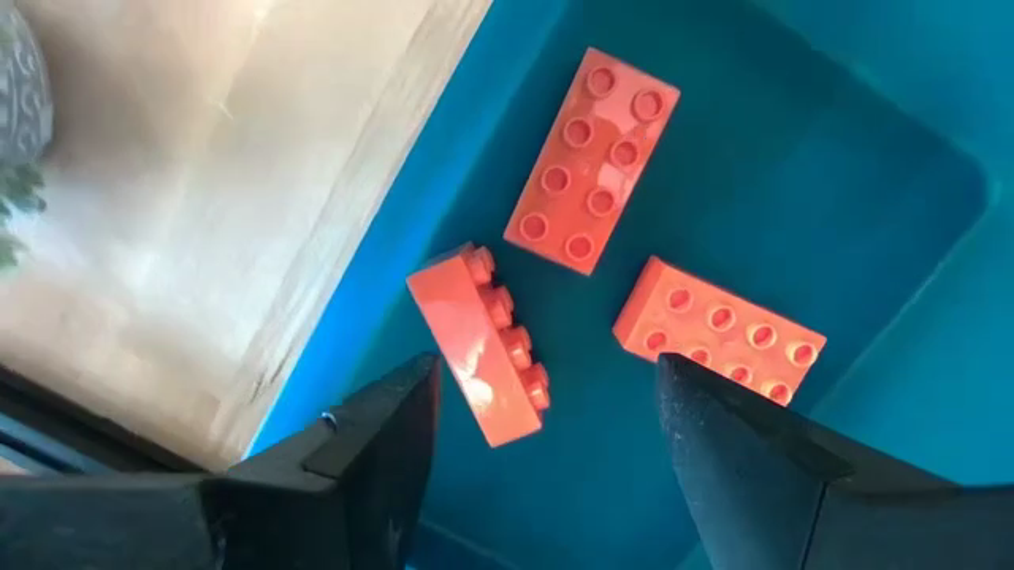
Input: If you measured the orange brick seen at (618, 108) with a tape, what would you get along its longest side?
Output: About 6.3 centimeters
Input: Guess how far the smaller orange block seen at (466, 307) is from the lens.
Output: About 16.3 centimeters
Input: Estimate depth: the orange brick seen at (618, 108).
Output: About 15.7 centimeters
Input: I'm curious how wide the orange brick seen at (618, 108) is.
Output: About 3.1 centimeters
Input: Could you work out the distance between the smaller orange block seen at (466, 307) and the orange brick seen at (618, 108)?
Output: About 7.8 centimeters
